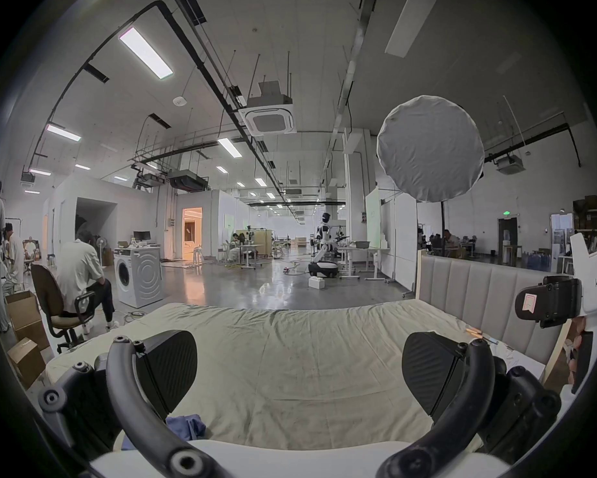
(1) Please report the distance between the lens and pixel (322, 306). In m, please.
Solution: Around 2.50 meters
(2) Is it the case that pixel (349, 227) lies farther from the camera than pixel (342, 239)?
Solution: Yes
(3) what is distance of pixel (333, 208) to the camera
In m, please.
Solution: Around 8.18 meters
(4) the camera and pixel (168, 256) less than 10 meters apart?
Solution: Yes
